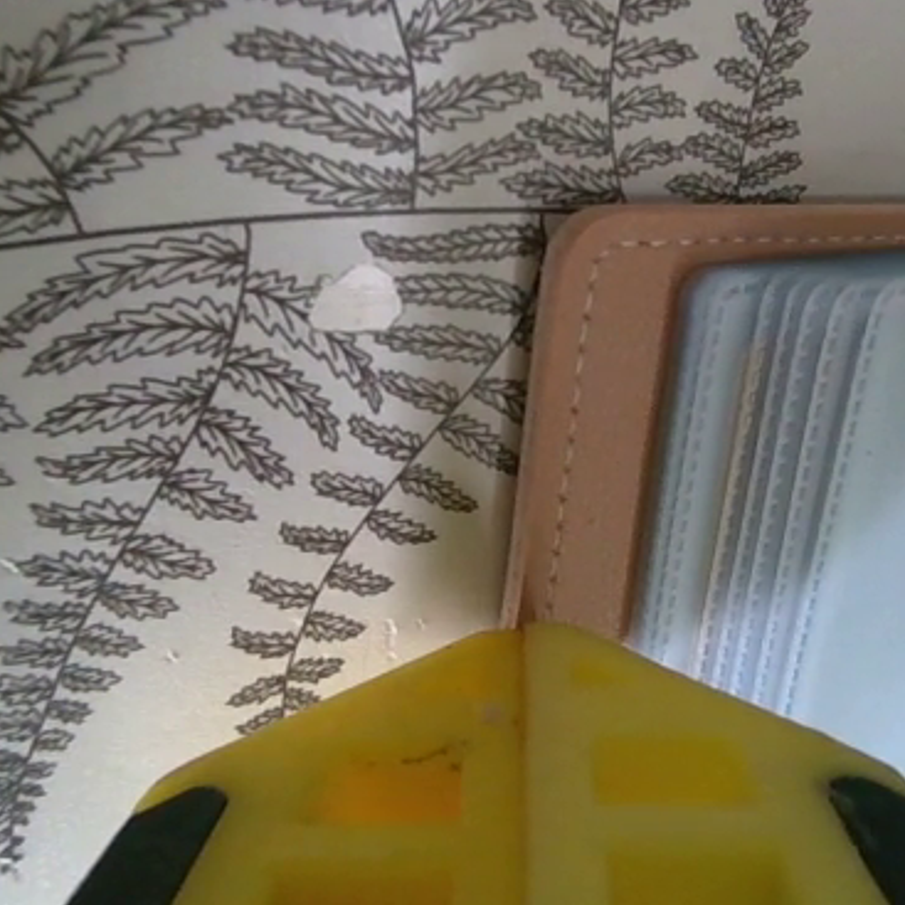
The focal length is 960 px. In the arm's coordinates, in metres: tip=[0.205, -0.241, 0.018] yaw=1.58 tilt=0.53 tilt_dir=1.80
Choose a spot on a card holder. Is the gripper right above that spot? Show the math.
Card holder: pixel (580, 422)
Where the gripper would land: (504, 649)
Gap right in the image ≈ 0.005 m
Gap up in the image ≈ 0.027 m
Image right, in the arm's axes = (cos(yaw), sin(yaw)) = (cos(1.58), sin(1.58)) = (-0.009, 1.000)
Image up, in the arm's axes = (-sin(yaw), cos(yaw)) = (-1.000, -0.009)
Move = gap right * image right + gap up * image up = 0.005 * (-0.009, 1.000) + 0.027 * (-1.000, -0.009) = (-0.027, 0.005) m
Target = tip + move = (0.205, -0.241) + (-0.027, 0.005) = (0.178, -0.236) m
Length of the move = sqrt((-0.027)^2 + 0.005^2) = 0.027 m
Lined up (within 0.02 m)? 0.027 >= 0.02, so no
